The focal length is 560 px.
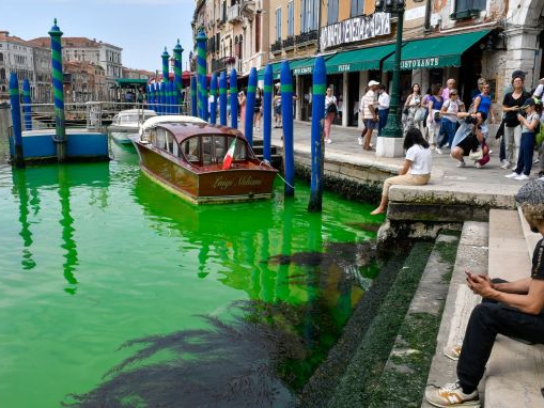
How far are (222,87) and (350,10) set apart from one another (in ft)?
20.8

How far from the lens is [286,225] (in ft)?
31.6

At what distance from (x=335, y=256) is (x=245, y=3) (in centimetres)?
2786

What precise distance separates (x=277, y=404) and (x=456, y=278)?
177 centimetres

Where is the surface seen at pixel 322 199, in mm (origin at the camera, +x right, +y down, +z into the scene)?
(967, -92, 10836)

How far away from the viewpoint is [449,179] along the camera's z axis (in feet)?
26.5

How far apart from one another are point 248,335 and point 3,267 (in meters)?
3.92

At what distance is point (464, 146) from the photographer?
979cm

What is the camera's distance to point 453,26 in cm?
1461

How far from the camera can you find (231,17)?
38.0 m

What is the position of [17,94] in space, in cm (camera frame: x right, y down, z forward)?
(-698, -300, 1523)

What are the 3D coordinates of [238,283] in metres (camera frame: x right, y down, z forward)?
(-0.41, 0.98, 6.89)

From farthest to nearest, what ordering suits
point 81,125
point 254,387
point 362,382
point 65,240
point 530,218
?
point 81,125, point 65,240, point 254,387, point 362,382, point 530,218

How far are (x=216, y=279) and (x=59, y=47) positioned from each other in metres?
11.7

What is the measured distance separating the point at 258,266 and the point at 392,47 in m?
11.7

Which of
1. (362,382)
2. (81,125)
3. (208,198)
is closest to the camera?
(362,382)

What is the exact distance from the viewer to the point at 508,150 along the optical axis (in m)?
9.50

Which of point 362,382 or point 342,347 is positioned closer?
point 362,382

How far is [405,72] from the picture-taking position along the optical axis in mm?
17706

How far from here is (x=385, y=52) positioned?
16970 mm

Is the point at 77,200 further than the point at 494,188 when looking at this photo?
Yes

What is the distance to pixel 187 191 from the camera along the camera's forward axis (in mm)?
11317
